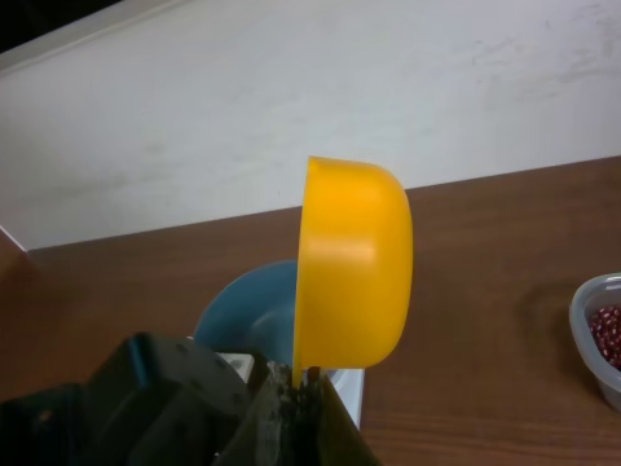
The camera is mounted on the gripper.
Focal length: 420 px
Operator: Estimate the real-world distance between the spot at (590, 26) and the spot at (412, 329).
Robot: 0.420 metres
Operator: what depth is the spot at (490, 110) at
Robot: 0.590 metres
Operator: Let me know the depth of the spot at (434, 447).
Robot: 0.383 metres
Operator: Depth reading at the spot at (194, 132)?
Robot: 0.705 metres
